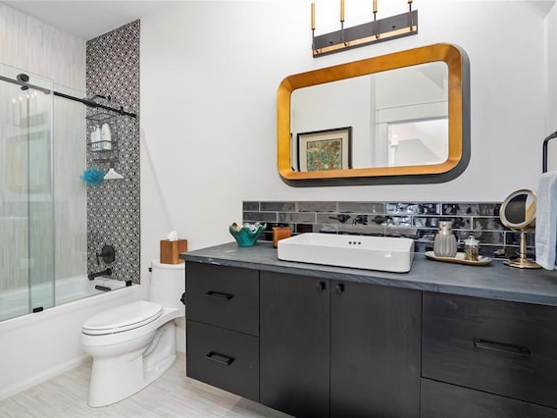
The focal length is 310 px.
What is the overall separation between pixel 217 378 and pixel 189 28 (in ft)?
7.72

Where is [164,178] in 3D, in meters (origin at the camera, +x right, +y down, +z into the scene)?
(-0.90, -0.24, 2.48)

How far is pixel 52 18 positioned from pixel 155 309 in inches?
99.4

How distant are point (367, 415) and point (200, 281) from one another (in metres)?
0.94

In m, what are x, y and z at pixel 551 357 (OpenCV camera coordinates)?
(0.84, 0.46, 0.94)

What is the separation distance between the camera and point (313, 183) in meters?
1.90

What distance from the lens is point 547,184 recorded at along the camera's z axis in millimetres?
1111

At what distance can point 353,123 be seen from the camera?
5.87 ft

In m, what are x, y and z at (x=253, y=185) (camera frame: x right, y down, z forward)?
(-0.17, -0.16, 2.10)

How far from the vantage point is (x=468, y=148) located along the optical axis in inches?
59.4

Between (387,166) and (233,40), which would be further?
(233,40)

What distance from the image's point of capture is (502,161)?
1456mm

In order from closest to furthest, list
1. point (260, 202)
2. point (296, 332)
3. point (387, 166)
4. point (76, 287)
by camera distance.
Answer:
point (296, 332) < point (387, 166) < point (260, 202) < point (76, 287)

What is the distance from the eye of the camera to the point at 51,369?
205 centimetres

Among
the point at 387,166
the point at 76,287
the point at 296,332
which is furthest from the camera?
the point at 76,287

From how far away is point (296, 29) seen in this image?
1.93 metres

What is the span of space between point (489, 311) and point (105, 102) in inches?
121

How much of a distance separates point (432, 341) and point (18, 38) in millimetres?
3464

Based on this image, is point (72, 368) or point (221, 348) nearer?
point (221, 348)

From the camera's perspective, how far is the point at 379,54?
67.2 inches

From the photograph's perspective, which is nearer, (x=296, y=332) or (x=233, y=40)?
(x=296, y=332)

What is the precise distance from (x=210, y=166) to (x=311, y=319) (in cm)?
138

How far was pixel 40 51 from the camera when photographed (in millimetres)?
2644
